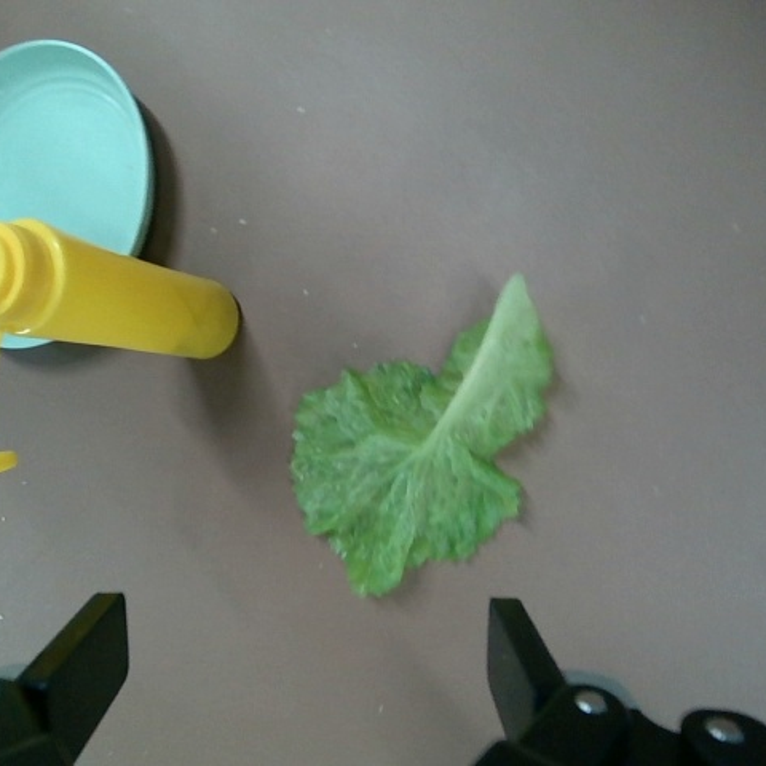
In the plane normal to the approach direction, the tool must move to align with the ruffled green lettuce leaf seen at [414, 455] by 1.7 inches to the right and 0.3 inches up.
In the plane normal to the approach direction, the tool must move to align with the yellow mustard bottle seen at [94, 296] by 3.8 inches to the left and 3.4 inches up.
In the plane normal to the approach direction, the tool must move to align with the mint-green plate seen at [31, 150] by 8.1 inches to the left and 7.5 inches up.
